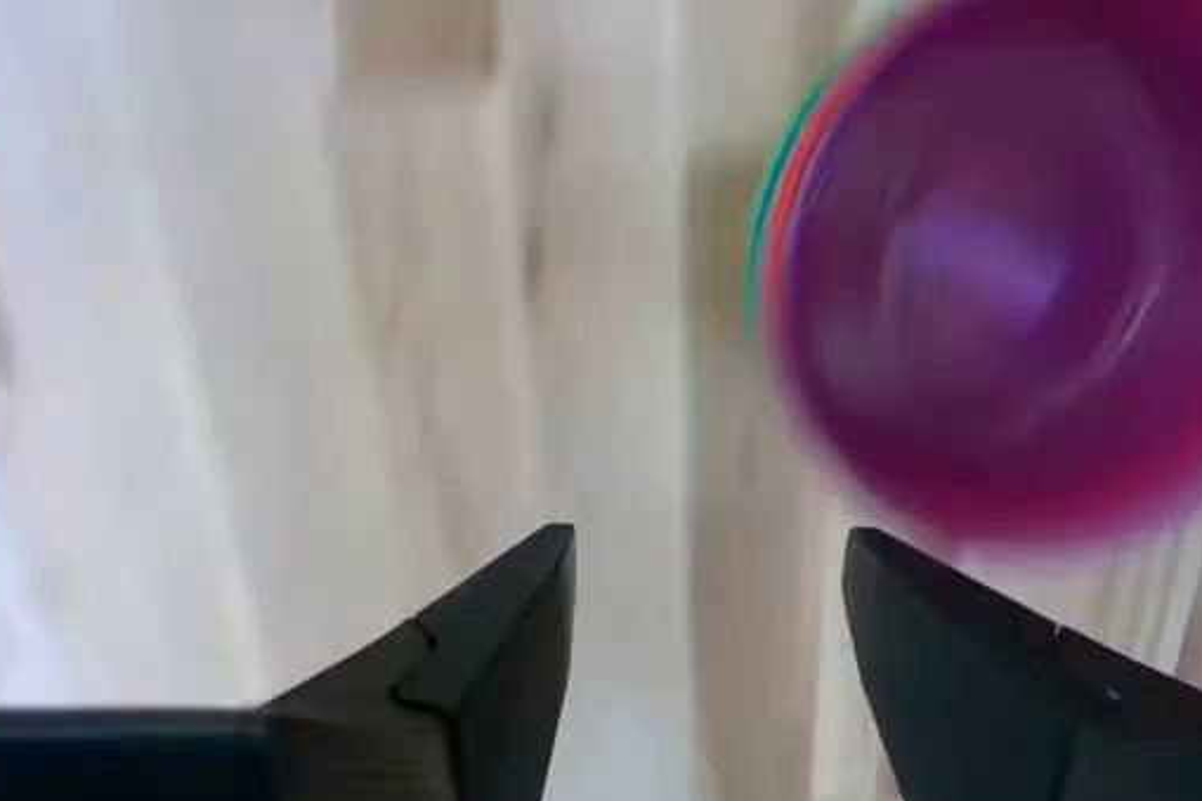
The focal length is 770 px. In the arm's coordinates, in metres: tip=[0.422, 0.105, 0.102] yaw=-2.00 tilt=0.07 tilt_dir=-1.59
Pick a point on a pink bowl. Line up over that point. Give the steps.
Pink bowl: at (1070, 270)
Going straight down, the gripper lands at: (662, 370)
Gap right in the picture ≈ 0.108 m
Gap up in the picture ≈ 0.029 m
Picture right, in the arm's axes = (cos(yaw), sin(yaw)) = (cos(-2.00), sin(-2.00)) = (-0.416, -0.909)
Picture up, in the arm's axes = (-sin(yaw), cos(yaw)) = (0.909, -0.416)
Move = gap right · picture right + gap up · picture up = 0.108 · (-0.416, -0.909) + 0.029 · (0.909, -0.416) = (-0.019, -0.110) m
Goal = tip + move = (0.422, 0.105) + (-0.019, -0.110) = (0.403, -0.005) m
Length of the move = √((-0.019)² + (-0.110)²) = 0.112 m
Lined up already (within 0.02 m)? 0.112 ≥ 0.02, so no
